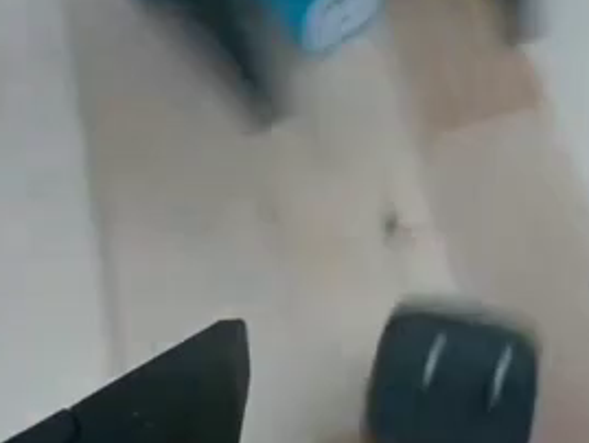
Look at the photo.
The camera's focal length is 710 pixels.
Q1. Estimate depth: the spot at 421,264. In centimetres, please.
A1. 18.7 centimetres

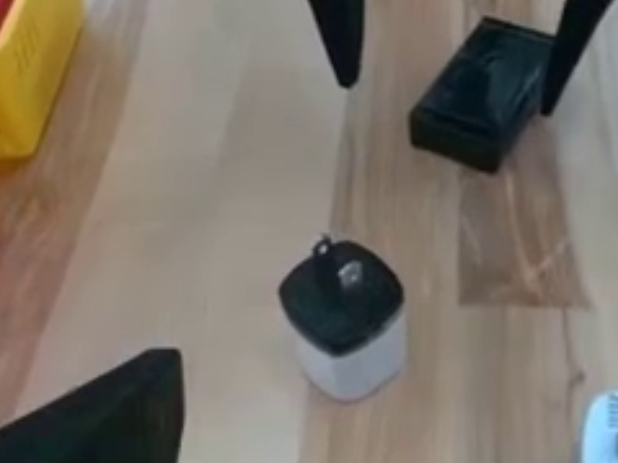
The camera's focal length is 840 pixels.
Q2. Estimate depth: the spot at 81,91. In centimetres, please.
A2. 34.8 centimetres

